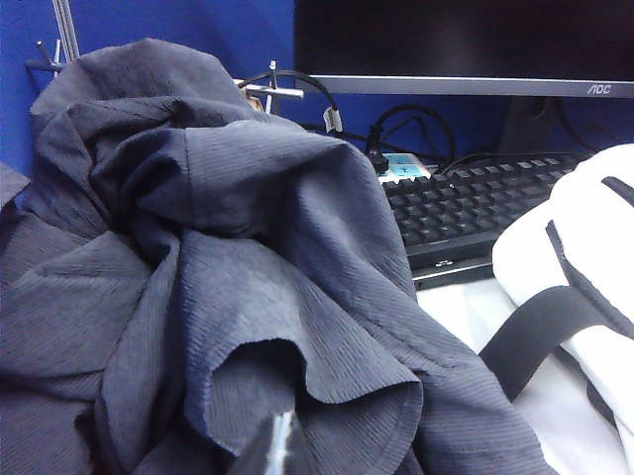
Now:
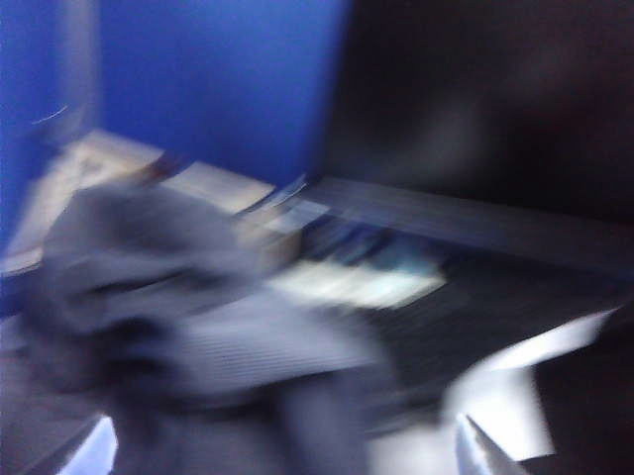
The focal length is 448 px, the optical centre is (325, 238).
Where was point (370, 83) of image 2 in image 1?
out of view
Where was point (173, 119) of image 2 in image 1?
hidden
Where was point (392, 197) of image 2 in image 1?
[368, 89]
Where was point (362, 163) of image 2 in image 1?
[332, 58]
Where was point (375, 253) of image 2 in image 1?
hidden
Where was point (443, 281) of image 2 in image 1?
[433, 171]
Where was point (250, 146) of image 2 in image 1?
hidden
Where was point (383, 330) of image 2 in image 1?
hidden
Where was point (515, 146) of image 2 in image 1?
[476, 15]
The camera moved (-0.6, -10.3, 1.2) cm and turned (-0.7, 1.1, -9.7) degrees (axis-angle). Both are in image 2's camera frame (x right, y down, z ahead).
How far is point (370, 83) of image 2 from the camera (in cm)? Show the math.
In image 1: out of view, so can't triangulate
Estimated depth: about 36.7 cm
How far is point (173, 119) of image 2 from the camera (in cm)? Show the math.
In image 1: hidden, so can't triangulate
Estimated depth: about 50.3 cm
